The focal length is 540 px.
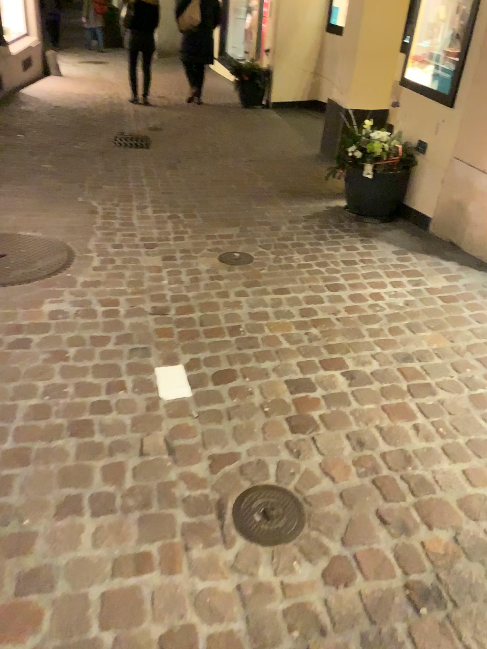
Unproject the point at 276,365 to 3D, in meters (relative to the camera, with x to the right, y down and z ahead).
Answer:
(0.14, 0.19, 2.15)

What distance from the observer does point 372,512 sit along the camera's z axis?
1.52 meters

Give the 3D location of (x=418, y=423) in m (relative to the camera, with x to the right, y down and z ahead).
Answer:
(0.61, 0.37, 1.85)

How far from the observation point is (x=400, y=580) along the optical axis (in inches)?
52.7

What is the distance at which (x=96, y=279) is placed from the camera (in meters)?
2.78

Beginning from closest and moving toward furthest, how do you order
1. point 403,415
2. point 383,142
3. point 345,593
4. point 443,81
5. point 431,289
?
point 345,593 → point 403,415 → point 431,289 → point 443,81 → point 383,142

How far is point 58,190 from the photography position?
13.2 feet

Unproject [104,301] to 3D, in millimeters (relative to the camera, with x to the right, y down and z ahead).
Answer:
(-661, -75, 2562)

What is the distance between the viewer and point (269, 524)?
4.88ft

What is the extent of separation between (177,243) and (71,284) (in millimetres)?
794

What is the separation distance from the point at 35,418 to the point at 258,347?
916 mm

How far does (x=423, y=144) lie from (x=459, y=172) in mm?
373

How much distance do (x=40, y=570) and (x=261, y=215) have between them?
9.48 ft

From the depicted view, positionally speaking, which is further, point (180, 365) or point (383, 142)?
point (383, 142)

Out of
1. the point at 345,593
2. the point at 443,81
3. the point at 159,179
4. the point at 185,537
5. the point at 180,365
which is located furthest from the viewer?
the point at 159,179

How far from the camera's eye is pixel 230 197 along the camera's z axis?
4.14 meters

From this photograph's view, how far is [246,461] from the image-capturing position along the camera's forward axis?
66.7 inches

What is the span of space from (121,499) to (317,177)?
383 centimetres

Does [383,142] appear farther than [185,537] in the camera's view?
Yes

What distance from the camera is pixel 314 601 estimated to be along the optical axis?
1286mm

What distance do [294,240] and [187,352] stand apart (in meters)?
1.43

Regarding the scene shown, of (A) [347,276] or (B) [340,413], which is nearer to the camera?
(B) [340,413]

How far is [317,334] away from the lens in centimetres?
237
